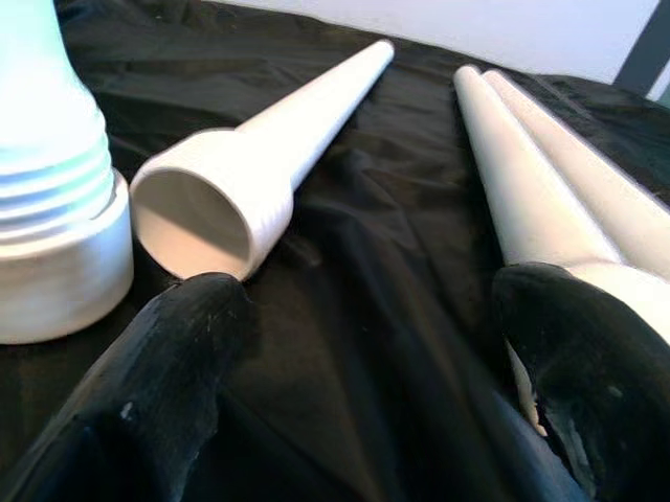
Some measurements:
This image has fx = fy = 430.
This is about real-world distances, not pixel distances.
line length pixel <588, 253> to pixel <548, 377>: 0.067 metres.
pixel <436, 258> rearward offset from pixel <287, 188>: 0.027 metres.
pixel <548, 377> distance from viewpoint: 0.078 metres.
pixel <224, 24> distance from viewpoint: 0.425 metres.
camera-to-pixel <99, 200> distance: 0.112 metres.
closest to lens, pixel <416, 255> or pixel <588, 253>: Pixel <588, 253>.
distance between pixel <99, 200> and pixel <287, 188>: 0.057 metres.
